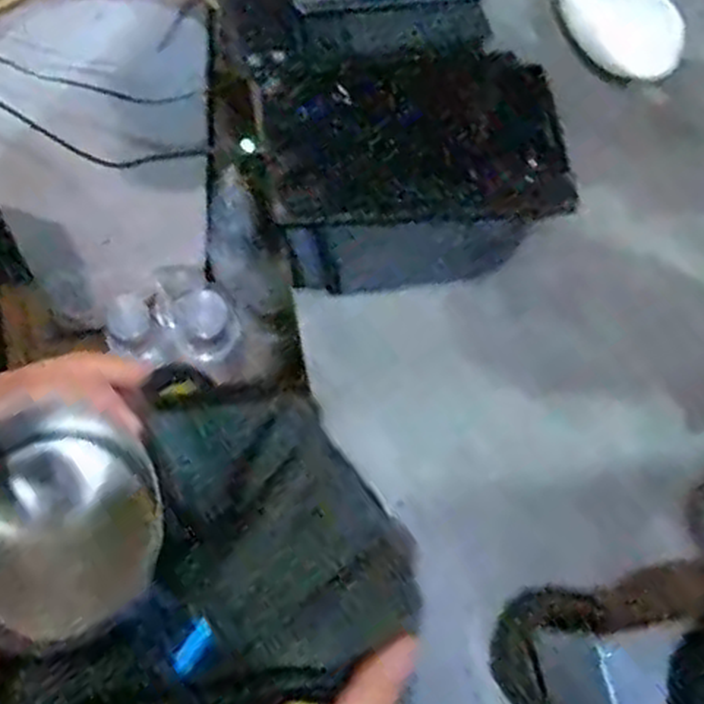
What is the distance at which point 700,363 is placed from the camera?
0.598 meters

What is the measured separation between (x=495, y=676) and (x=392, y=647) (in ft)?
0.639

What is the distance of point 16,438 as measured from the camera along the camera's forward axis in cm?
38.8

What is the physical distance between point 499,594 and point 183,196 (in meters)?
0.662

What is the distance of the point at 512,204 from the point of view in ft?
1.980

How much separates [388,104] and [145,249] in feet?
1.842

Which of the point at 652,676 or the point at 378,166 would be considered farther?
the point at 378,166

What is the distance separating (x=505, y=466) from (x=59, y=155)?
0.640 metres

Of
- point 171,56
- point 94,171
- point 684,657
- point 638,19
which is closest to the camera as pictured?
point 684,657

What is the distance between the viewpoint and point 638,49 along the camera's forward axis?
2.106 ft

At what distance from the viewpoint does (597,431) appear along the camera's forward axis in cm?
58.5

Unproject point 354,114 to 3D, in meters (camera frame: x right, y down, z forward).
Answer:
(0.002, -0.168, 0.597)

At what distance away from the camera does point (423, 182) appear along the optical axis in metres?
0.601

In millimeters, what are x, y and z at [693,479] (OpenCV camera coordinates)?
(210, 75, 592)

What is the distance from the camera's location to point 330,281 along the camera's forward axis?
0.580 meters

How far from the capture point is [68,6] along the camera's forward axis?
0.657 metres

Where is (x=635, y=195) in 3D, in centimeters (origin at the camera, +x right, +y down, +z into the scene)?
(19.3, -11.0, 61.4)

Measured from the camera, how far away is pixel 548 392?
1.916ft

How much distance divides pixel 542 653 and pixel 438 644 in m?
0.056

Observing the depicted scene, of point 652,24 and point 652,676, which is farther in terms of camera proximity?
point 652,24

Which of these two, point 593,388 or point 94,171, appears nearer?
point 593,388

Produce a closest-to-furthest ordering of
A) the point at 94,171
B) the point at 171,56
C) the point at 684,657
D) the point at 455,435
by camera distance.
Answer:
the point at 684,657 < the point at 455,435 < the point at 171,56 < the point at 94,171

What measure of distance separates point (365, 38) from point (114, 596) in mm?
413
